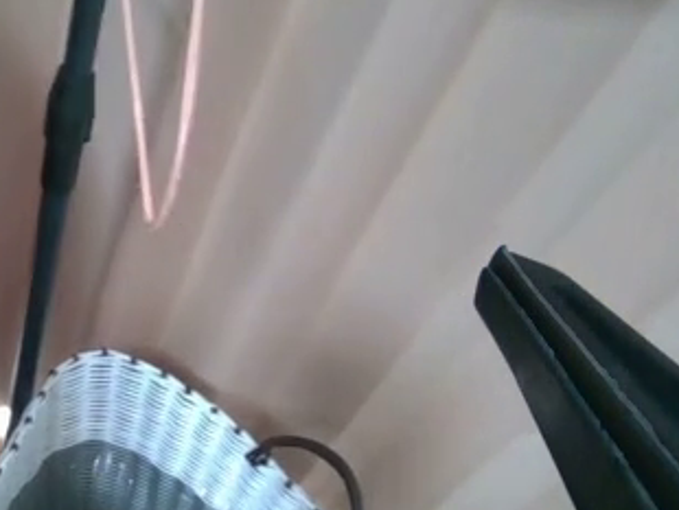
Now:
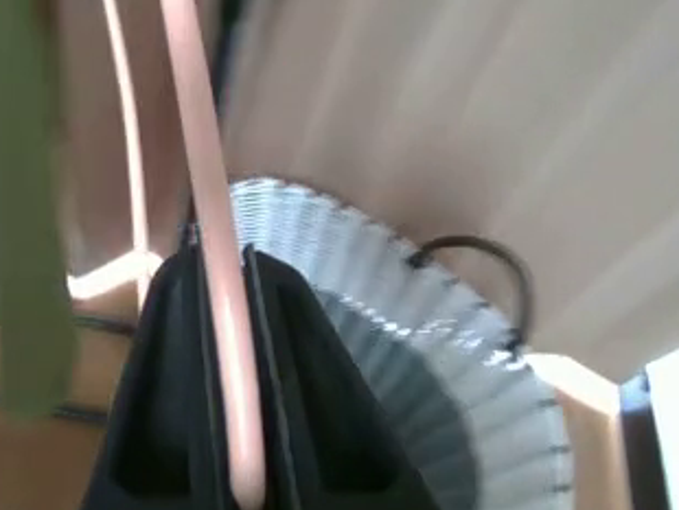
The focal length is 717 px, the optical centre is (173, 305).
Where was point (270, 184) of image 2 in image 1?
[119, 359]
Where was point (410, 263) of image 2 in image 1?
[249, 459]
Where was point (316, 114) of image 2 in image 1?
[179, 296]
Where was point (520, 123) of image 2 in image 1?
[374, 331]
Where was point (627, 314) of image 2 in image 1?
out of view
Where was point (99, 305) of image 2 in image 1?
out of view
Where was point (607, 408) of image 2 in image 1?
out of view
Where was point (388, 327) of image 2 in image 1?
out of view
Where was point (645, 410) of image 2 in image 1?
out of view
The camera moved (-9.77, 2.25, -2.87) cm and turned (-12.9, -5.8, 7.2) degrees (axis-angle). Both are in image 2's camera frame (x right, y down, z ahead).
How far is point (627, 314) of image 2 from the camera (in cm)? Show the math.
In image 1: out of view, so can't triangulate
Depth by eye: about 111.7 cm
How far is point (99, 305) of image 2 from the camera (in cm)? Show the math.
In image 1: out of view, so can't triangulate
Depth by eye: about 126.0 cm
